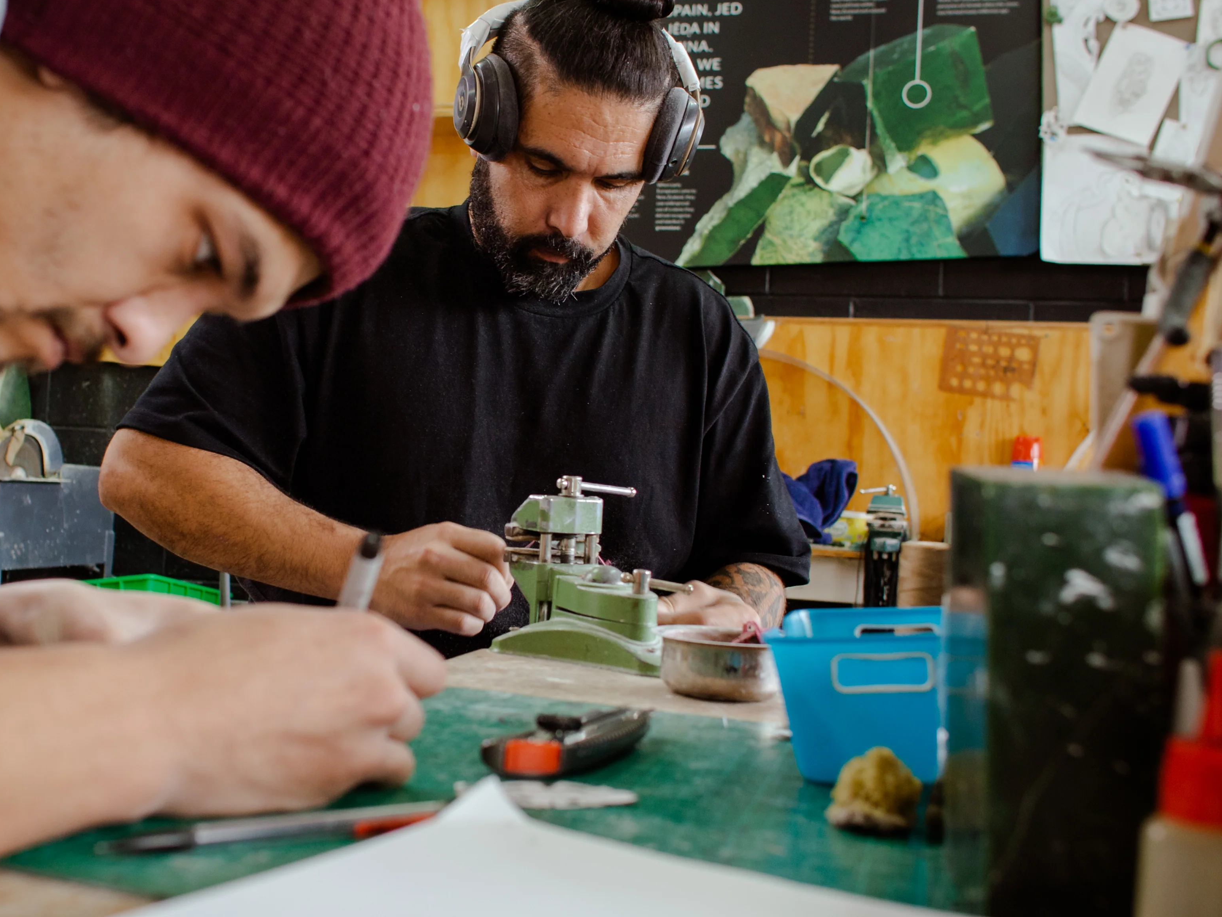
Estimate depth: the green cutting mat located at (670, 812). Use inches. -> 26.9 in.
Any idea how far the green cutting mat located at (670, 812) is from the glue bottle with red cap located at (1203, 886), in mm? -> 272 mm.
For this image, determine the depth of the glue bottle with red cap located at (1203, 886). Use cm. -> 44.8 cm.
